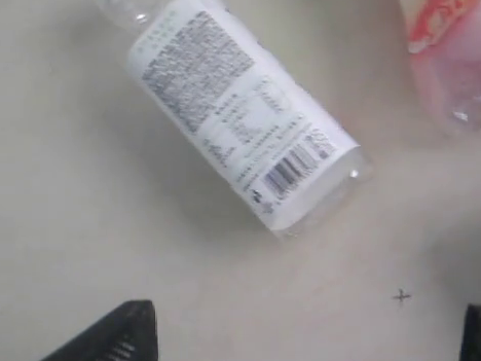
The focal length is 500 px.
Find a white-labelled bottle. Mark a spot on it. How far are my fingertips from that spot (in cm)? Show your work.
Where the fingertips would meet: at (316, 339), depth ~ 12.0 cm
White-labelled bottle: at (283, 152), depth ~ 23.4 cm
Forward = object depth - fingertip depth = 23.4 - 12.0 = 11.4 cm
Right of the fingertips ~ -1.4 cm
Down from the fingertips ~ -5.6 cm
Distance = sqrt(forward**2 + right**2 + down**2) = sqrt(11.4**2 + (-1.4)**2 + (-5.6)**2) = 12.8 cm
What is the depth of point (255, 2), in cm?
30.2
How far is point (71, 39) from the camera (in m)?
0.325
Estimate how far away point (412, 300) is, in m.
0.284
